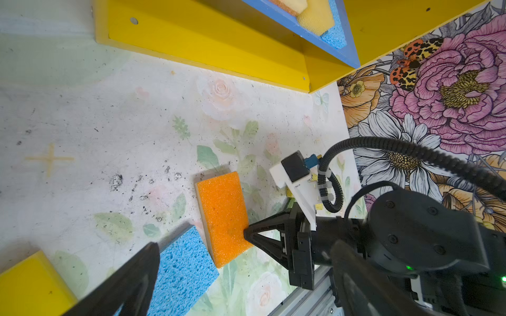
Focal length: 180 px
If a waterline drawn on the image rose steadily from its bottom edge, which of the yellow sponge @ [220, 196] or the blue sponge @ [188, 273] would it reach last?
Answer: the yellow sponge
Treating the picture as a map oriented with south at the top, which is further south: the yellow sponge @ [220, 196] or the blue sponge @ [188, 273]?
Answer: the yellow sponge
